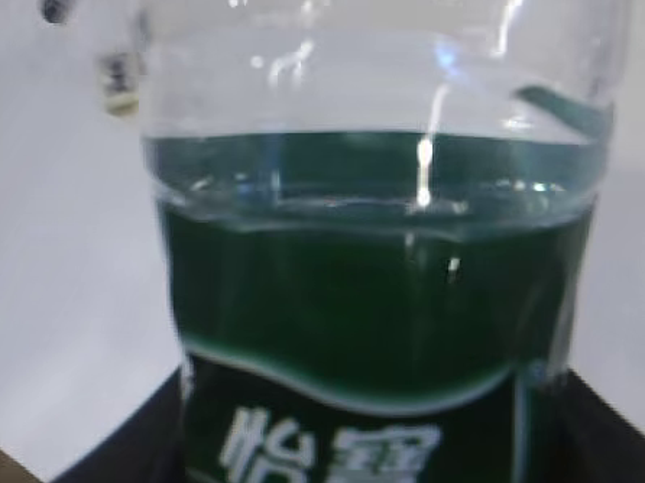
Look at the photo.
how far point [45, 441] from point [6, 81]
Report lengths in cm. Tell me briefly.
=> Going straight from point [45, 441] to point [6, 81] covers 20.0 cm.
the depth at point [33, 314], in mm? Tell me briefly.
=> Along the camera's viewing axis, point [33, 314] is 387 mm out.
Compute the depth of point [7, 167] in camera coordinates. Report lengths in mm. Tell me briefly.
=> Point [7, 167] sits 407 mm from the camera.
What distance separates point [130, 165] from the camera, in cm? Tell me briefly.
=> Point [130, 165] appears at a camera distance of 38.6 cm.
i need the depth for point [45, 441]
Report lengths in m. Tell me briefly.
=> The camera is separated from point [45, 441] by 0.372 m.
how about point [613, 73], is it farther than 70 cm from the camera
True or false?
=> false
